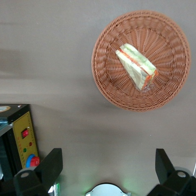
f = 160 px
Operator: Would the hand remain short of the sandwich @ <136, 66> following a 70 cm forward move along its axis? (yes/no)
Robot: No
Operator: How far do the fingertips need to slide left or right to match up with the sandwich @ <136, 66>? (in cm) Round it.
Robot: That's 5 cm to the right.
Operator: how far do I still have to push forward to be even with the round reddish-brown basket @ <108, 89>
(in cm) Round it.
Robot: Roughly 36 cm ahead of the tips.
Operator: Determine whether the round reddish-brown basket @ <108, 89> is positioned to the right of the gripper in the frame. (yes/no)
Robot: No
